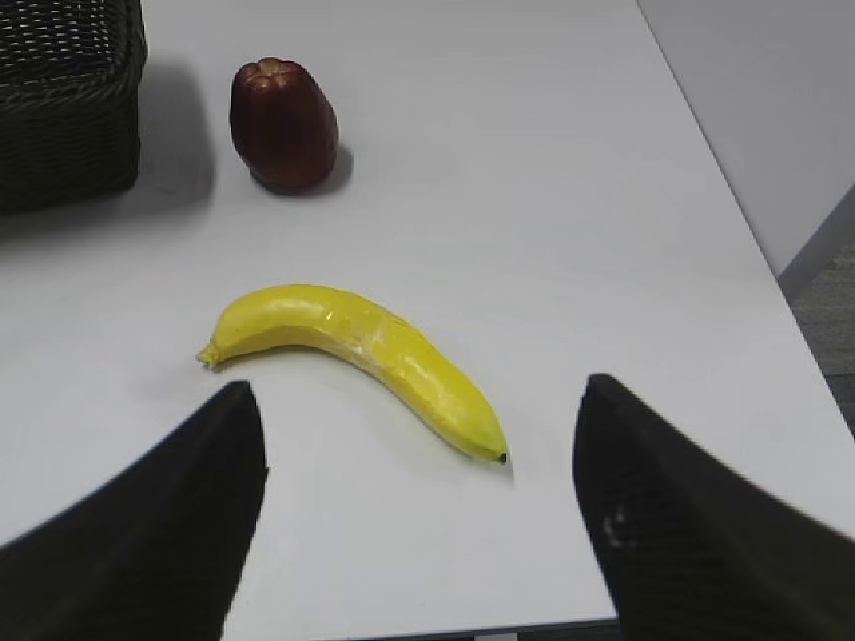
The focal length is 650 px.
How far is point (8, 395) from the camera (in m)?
0.357
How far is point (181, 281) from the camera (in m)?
0.406
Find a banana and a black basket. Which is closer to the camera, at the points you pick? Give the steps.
Banana: pixel (327, 319), depth ≈ 35.6 cm
Black basket: pixel (72, 56), depth ≈ 49.8 cm
Comparison: 35.6 < 49.8
Closer: banana
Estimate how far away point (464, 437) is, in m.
0.322
